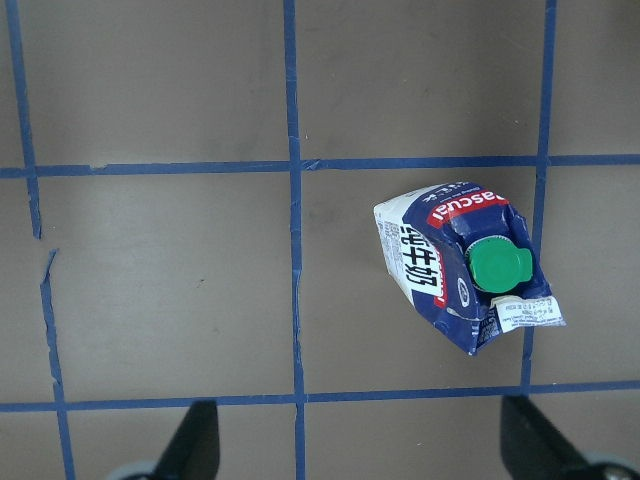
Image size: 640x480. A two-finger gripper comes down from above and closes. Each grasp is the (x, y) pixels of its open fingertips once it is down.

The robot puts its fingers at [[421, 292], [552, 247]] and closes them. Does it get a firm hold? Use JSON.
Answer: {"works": true}

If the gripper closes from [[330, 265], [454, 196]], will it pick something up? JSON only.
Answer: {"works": false, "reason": "finger_hits_object"}

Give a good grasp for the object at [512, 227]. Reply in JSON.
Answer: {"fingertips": [[428, 338], [558, 286]]}

